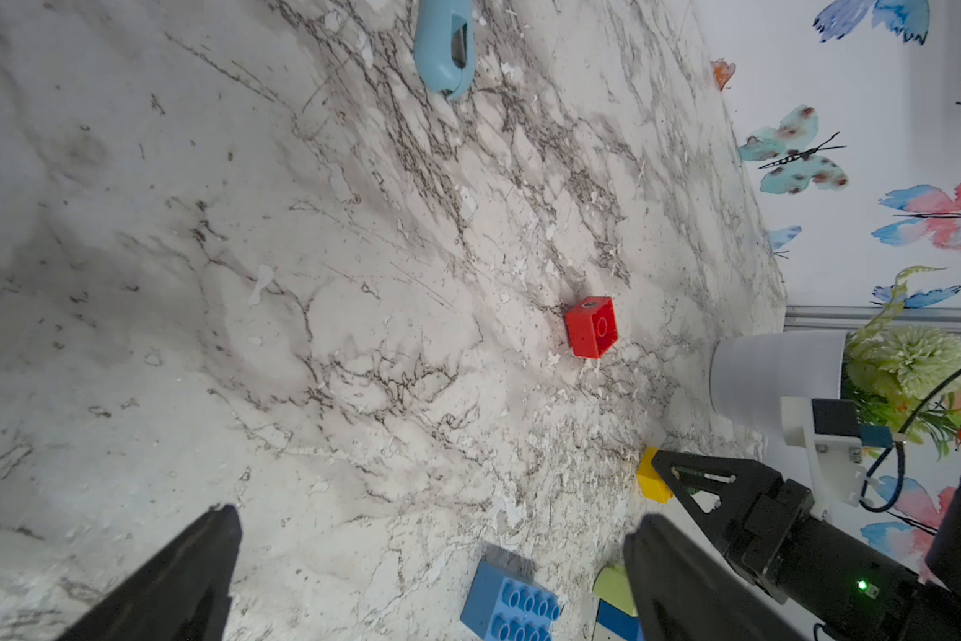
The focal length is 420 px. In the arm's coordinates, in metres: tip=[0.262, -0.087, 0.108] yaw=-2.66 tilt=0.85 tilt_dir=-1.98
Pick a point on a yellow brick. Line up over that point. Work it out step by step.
Yellow brick: at (653, 485)
Going straight down, the gripper lands at: (268, 432)
Gap right in the image ≈ 0.335 m
Gap up in the image ≈ -0.104 m
Image right, in the arm's axes = (cos(yaw), sin(yaw)) = (cos(-2.66), sin(-2.66)) = (-0.886, -0.463)
Image up, in the arm's axes = (-sin(yaw), cos(yaw)) = (0.463, -0.886)
Move = gap right × image right + gap up × image up = 0.335 × (-0.886, -0.463) + (-0.104) × (0.463, -0.886) = (-0.345, -0.063) m
New position = tip + move = (0.262, -0.087) + (-0.345, -0.063) = (-0.083, -0.150) m
Length of the move = √((-0.345)² + (-0.063)²) = 0.351 m
Lined up already (within 0.02 m)? 0.351 ≥ 0.02, so no
